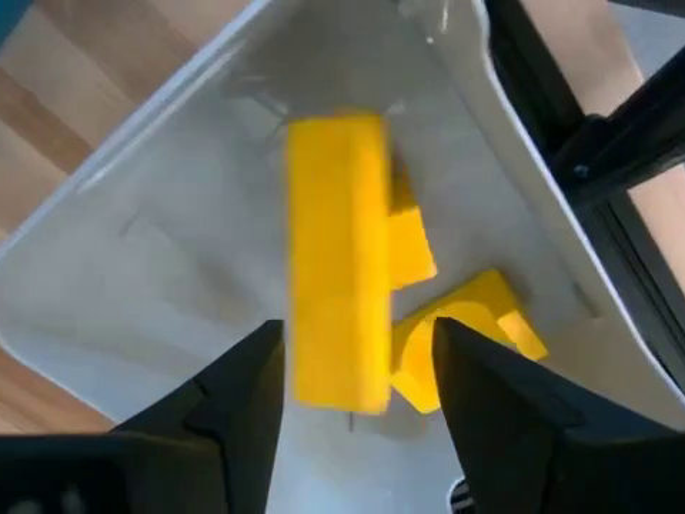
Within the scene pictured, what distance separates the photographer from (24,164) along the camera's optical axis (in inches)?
6.97

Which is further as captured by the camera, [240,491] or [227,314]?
[227,314]

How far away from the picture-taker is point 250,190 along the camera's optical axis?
18.3 centimetres

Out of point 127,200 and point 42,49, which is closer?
point 42,49

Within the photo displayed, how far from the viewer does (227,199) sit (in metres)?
0.185

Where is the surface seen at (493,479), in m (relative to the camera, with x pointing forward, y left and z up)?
(0.078, -0.025, -0.037)

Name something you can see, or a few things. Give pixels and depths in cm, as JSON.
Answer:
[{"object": "long yellow bar block", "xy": [340, 257], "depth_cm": 14.0}]

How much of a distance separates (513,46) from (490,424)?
4.64 inches

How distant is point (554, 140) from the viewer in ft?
0.522

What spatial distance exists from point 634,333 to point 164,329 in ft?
0.527

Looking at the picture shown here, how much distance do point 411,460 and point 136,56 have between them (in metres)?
0.218

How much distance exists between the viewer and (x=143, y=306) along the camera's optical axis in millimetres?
166

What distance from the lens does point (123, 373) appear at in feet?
0.470

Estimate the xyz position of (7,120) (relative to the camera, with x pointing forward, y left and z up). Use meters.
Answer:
(0.167, 0.127, 0.052)

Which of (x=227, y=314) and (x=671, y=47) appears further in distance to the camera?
(x=227, y=314)

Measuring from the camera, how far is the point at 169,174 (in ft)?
0.586

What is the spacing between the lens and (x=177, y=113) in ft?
0.544
